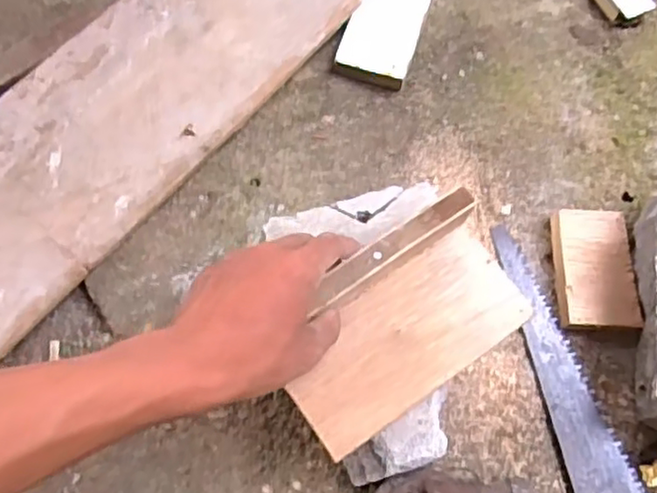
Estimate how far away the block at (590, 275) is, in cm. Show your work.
Edges: (586, 210), (602, 327)
Real span: about 9.9 cm
Apparent span = sqrt((602 - 586)^2 + (327 - 210)^2) = 118 px
Focal length: about 660 px
Depth = focal length * real span / apparent span = 660 * 9.9 / 118 = 55.4 cm
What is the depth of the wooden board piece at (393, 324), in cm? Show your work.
Edges: (290, 398), (488, 251)
Real span: about 16.3 cm
Apparent span = sqrt((488 - 290)^2 + (398 - 251)^2) = 247 px
Depth = focal length * real span / apparent span = 660 * 16.3 / 247 = 43.6 cm
